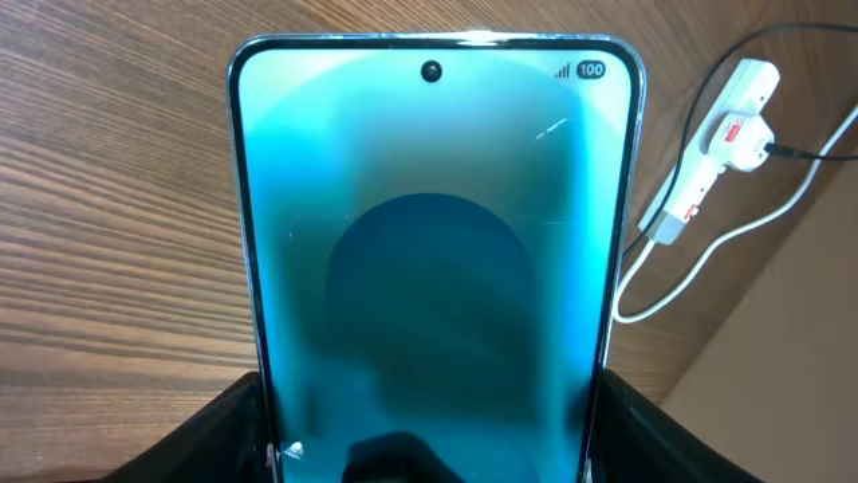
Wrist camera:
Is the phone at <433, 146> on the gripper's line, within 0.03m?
Nope

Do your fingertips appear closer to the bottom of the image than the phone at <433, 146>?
Yep.

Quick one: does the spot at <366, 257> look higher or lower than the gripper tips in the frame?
In the frame, the spot at <366, 257> appears higher than the gripper tips.

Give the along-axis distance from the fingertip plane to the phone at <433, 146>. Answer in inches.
Still 0.2in.

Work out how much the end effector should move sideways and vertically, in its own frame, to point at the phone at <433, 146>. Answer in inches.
You'd move 0.1in to the right and 2.1in up.

